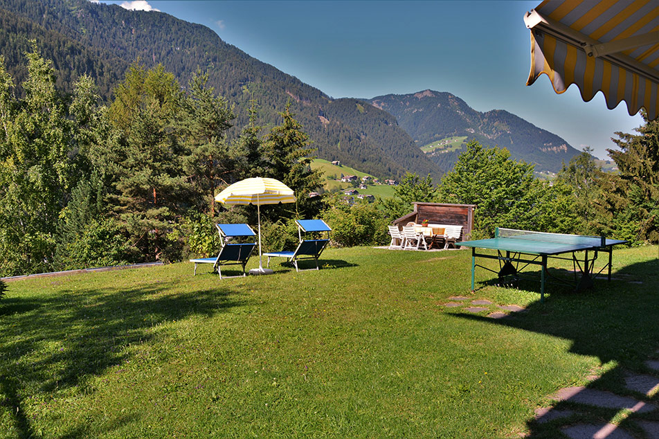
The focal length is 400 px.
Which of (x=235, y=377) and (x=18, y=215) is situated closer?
(x=235, y=377)

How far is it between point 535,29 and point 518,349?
3.35 m

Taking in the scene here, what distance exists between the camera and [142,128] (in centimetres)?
2658

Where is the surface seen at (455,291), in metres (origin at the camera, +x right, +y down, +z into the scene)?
(2.34, 1.34, 7.46)

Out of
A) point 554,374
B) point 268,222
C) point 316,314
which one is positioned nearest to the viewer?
point 554,374

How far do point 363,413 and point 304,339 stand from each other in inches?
71.4

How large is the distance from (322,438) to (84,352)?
3118mm

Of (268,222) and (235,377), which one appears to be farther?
(268,222)

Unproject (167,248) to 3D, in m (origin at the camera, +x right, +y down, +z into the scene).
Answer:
(-11.18, 1.98, 27.56)

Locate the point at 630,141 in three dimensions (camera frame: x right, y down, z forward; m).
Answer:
(23.81, -6.16, 31.69)

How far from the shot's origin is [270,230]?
18.5 meters

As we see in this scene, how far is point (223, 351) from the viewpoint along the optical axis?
4457 mm

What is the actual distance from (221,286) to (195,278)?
1.45 m

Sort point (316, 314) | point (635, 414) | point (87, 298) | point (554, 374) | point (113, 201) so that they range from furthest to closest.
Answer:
point (113, 201), point (87, 298), point (316, 314), point (554, 374), point (635, 414)

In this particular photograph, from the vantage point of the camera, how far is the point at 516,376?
12.3 feet

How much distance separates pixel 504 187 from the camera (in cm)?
3472

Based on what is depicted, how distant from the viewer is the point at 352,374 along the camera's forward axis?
12.6 ft

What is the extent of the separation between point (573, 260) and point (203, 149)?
23.8 metres

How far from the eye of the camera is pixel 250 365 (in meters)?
4.08

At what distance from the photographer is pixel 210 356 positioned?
4.32 metres

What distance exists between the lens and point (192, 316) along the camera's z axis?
579cm

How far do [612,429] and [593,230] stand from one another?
3437 cm

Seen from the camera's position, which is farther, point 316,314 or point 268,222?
point 268,222
